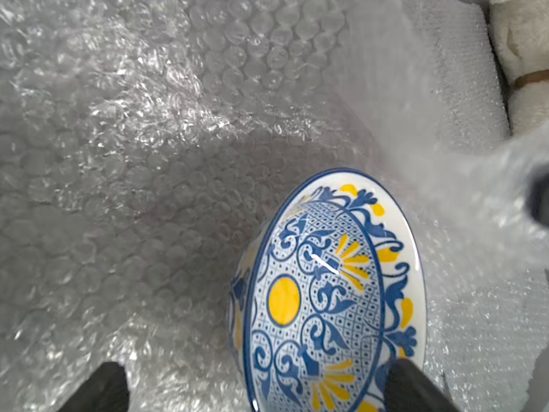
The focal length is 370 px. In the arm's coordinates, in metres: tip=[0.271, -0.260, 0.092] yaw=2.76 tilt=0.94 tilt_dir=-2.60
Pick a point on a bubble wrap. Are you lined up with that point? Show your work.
Bubble wrap: at (105, 59)
Spot straight below the gripper: (132, 342)
Error right in the image ≈ -0.021 m
Error up in the image ≈ 0.109 m
Image right, in the arm's axes = (cos(yaw), sin(yaw)) = (cos(2.76), sin(2.76)) = (-0.928, 0.372)
Image up, in the arm's axes = (-sin(yaw), cos(yaw)) = (-0.372, -0.928)
Move = error right * image right + error up * image up = -0.021 * (-0.928, 0.372) + 0.109 * (-0.372, -0.928) = (-0.021, -0.109) m
Target = tip + move = (0.271, -0.260) + (-0.021, -0.109) = (0.250, -0.369) m
Length of the move = sqrt((-0.021)^2 + (-0.109)^2) = 0.111 m
Lined up (within 0.02 m)? 0.111 >= 0.02, so no
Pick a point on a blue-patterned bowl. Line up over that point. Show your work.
Blue-patterned bowl: at (325, 305)
Spot straight below the gripper: (132, 342)
Error right in the image ≈ 0.095 m
Error up in the image ≈ 0.009 m
Image right, in the arm's axes = (cos(yaw), sin(yaw)) = (cos(2.76), sin(2.76)) = (-0.928, 0.372)
Image up, in the arm's axes = (-sin(yaw), cos(yaw)) = (-0.372, -0.928)
Move = error right * image right + error up * image up = 0.095 * (-0.928, 0.372) + 0.009 * (-0.372, -0.928) = (-0.092, 0.027) m
Target = tip + move = (0.271, -0.260) + (-0.092, 0.027) = (0.179, -0.233) m
Length of the move = sqrt((-0.092)^2 + 0.027^2) = 0.096 m
Lined up before the move (within 0.02 m)? 0.096 >= 0.02, so no
